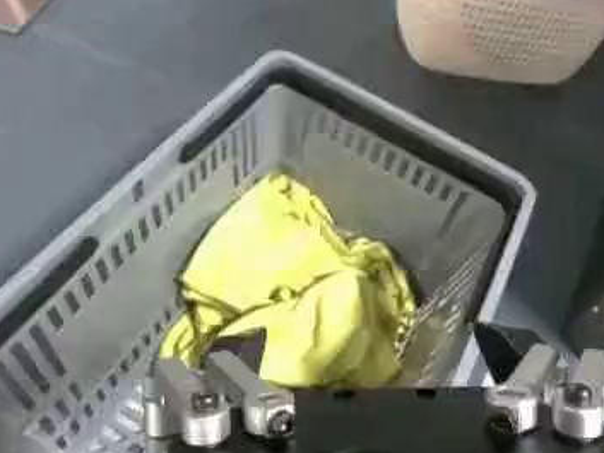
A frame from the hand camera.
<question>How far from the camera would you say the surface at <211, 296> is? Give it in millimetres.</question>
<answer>597 millimetres</answer>
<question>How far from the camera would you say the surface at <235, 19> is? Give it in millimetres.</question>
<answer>1099 millimetres</answer>
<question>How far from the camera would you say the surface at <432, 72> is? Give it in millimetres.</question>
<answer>1058 millimetres</answer>
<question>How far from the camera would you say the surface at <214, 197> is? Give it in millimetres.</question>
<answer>601 millimetres</answer>
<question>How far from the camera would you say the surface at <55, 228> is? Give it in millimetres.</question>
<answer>784 millimetres</answer>
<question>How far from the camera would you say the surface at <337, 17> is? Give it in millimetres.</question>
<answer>1135 millimetres</answer>
